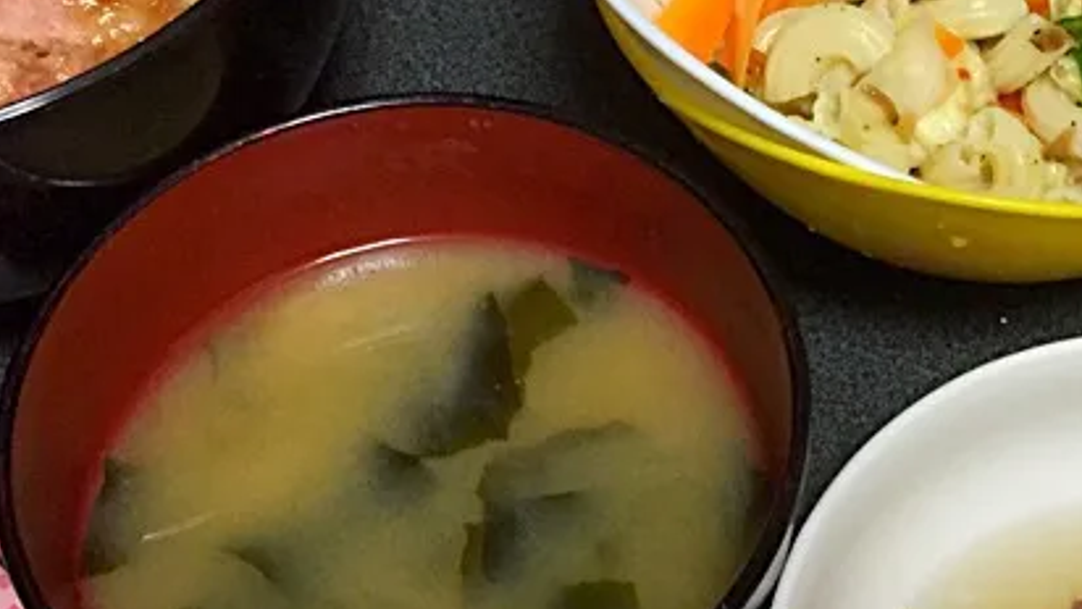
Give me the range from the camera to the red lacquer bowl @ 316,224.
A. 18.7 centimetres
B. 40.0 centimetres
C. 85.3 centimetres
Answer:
B.
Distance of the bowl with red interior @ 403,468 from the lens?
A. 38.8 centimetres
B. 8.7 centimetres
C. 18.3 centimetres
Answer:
A.
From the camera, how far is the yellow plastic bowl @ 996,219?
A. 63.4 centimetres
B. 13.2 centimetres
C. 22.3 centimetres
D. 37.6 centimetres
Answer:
D.
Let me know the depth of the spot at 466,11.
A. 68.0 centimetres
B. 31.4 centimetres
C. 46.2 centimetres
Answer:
C.
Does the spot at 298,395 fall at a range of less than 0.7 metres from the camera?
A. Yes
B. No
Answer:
A.
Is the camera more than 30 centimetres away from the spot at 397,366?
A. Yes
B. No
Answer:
A.
